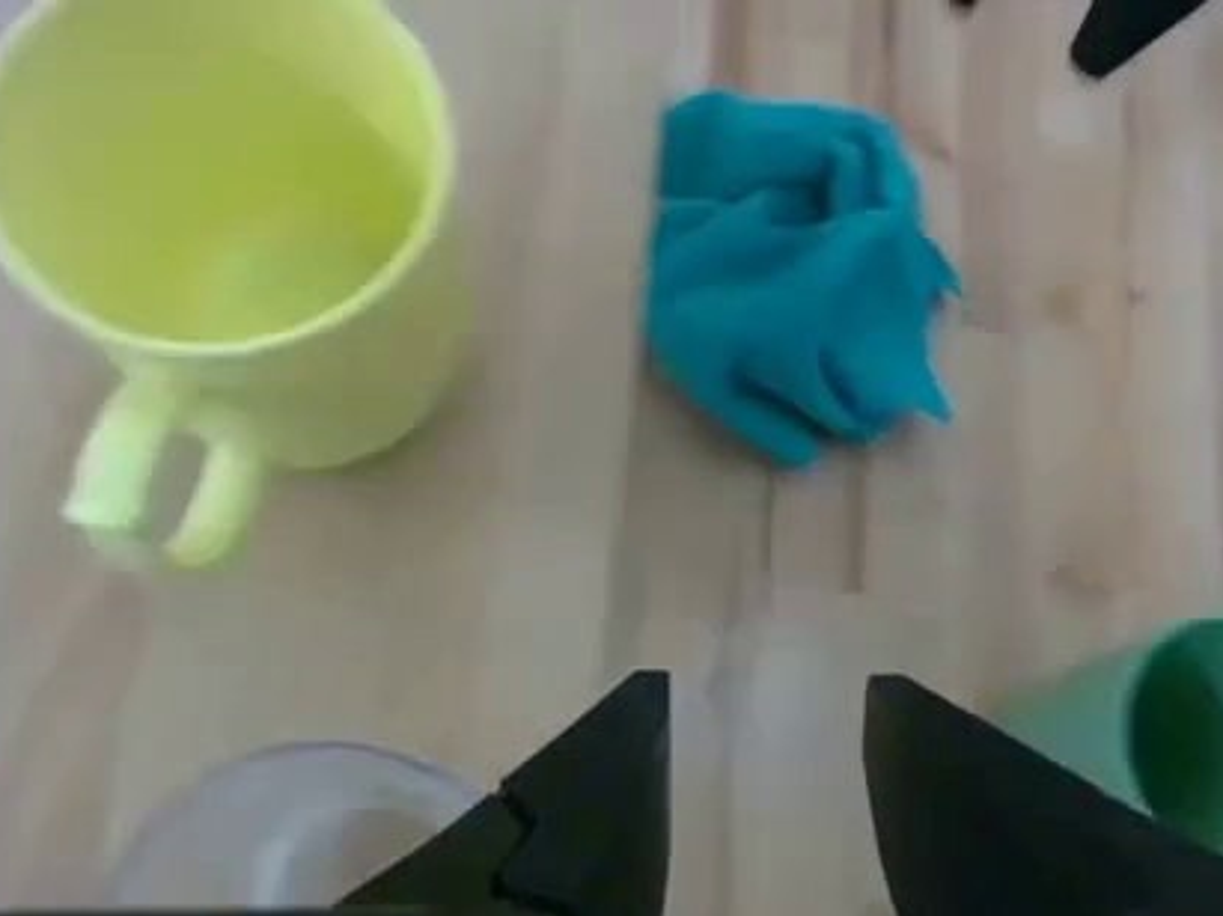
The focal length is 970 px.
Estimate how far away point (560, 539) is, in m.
0.263
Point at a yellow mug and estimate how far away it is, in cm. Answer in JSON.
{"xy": [209, 147], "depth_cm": 21.3}
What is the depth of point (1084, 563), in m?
0.446
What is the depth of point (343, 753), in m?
0.243
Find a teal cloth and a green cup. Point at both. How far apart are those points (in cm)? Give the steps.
Teal cloth: pixel (804, 281), depth ~ 38.9 cm
Green cup: pixel (1200, 724), depth ~ 37.2 cm
Offset across the image ~ 23.3 cm
Depth offset = 38.9 - 37.2 = 1.7 cm
Straight-line distance = sqrt(offset across the image**2 + depth offset**2) = sqrt(23.3**2 + 1.7**2) = 23.4 cm
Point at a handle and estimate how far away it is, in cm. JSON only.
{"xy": [135, 420], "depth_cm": 17.6}
